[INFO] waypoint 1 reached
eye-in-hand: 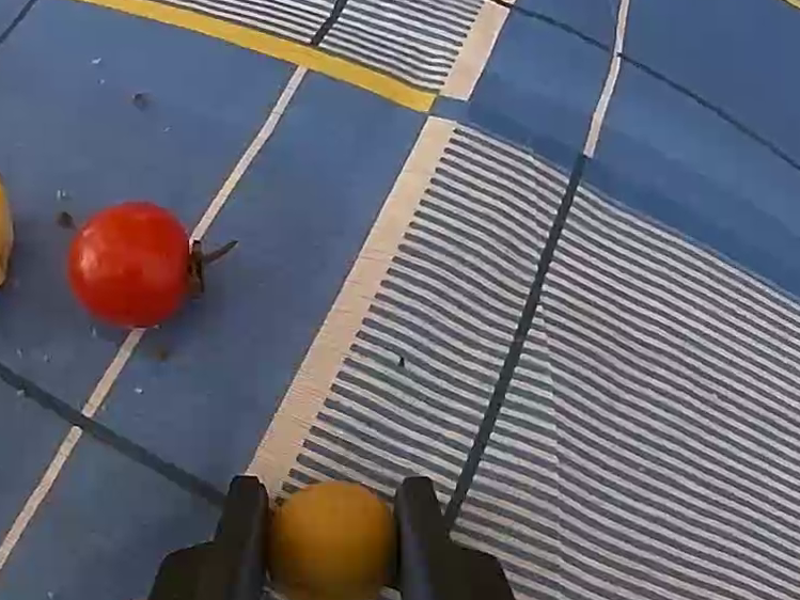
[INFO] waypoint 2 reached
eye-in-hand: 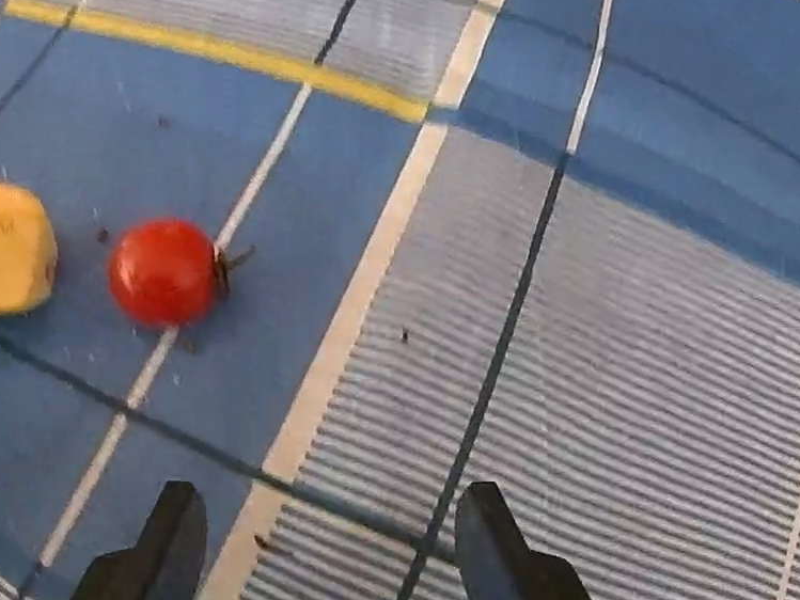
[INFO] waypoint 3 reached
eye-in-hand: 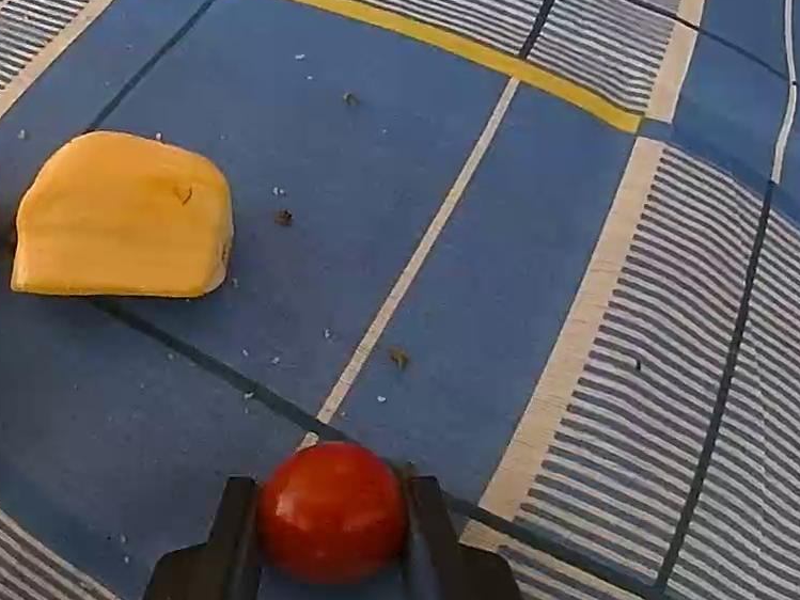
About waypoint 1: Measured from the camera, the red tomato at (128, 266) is 12.5 cm away.
